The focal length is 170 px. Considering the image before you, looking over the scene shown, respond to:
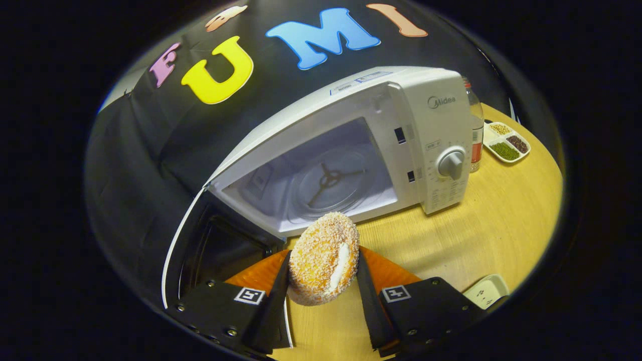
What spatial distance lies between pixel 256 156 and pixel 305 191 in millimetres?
226

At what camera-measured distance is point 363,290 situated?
0.083m

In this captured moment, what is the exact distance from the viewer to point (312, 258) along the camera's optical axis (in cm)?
11.5

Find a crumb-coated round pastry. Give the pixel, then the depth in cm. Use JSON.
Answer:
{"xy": [323, 263], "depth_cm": 11.0}

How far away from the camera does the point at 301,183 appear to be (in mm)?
445

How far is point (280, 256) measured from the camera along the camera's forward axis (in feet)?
0.421

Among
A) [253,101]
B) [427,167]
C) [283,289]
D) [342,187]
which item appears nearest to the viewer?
[283,289]

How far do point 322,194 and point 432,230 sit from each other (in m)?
0.255

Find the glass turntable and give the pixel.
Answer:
(328, 183)

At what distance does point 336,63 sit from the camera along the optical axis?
1.212 feet

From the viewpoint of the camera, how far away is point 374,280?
0.083 metres

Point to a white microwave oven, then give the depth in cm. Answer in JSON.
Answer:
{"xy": [426, 130], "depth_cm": 12.6}

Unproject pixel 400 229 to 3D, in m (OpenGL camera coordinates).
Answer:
(0.146, -0.096, -0.261)

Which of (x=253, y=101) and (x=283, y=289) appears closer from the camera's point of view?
(x=283, y=289)

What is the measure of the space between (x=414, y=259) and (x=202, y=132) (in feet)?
2.727

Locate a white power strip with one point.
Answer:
(485, 292)

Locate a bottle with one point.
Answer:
(475, 125)

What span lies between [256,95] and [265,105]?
0.056 m

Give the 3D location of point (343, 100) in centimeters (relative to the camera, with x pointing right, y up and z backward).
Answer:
(2.2, 9.5, -13.9)

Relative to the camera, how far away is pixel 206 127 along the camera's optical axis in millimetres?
501

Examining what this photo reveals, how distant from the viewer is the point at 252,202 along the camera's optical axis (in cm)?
33.3

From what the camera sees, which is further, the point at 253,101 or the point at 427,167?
the point at 253,101
